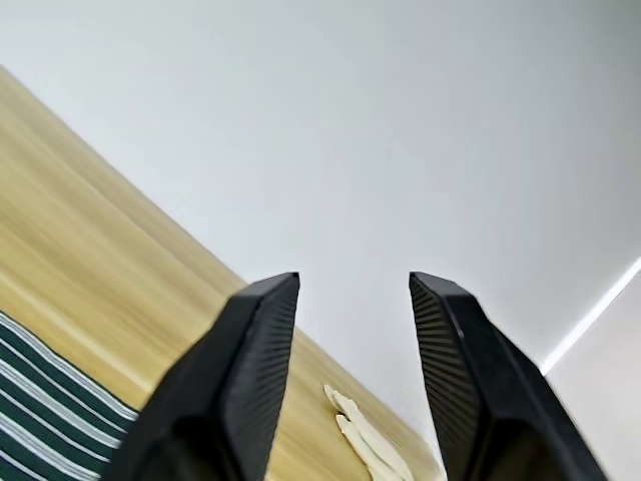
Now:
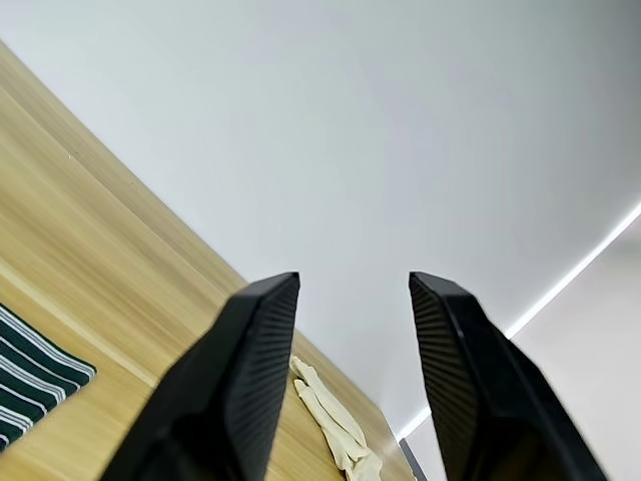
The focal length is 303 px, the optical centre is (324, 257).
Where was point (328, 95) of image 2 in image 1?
[345, 138]
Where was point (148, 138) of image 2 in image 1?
[187, 199]
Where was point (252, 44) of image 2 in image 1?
[273, 104]
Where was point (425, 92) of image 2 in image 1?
[439, 122]
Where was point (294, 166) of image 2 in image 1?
[320, 207]
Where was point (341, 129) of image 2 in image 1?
[361, 167]
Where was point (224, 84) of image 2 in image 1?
[251, 143]
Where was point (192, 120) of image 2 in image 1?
[225, 178]
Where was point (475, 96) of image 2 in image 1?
[491, 118]
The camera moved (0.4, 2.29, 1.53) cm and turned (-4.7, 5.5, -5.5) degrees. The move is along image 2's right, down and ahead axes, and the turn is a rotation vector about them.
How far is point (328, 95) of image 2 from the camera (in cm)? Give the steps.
In image 1: (345, 138)
Lens distortion: small
Corrected for the turn = (345, 138) rotated by (4.7, -5.5, 5.5) degrees = (329, 110)
Disparity in y = 110 - 95 = 15 px
Pixels from centre = 110 - 257 = -147 px
Depth = (focal length · move down - pixels from centre · move ahead) / disparity = (303 · 2.29 - (-147) · 1.53) / 15 = (693.87 - (-224.91)) / 15 = 918.78 / 15 = 61.3 cm
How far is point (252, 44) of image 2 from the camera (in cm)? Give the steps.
In image 1: (273, 104)
Lens distortion: small
Corrected for the turn = (273, 104) rotated by (4.7, -5.5, 5.5) degrees = (257, 62)
Disparity in y = 62 - 44 = 18 px
Pixels from centre = 62 - 257 = -195 px
Depth = (focal length · move down - pixels from centre · move ahead) / disparity = (303 · 2.29 - (-195) · 1.53) / 18 = (693.87 - (-298.35)) / 18 = 992.22 / 18 = 55.1 cm
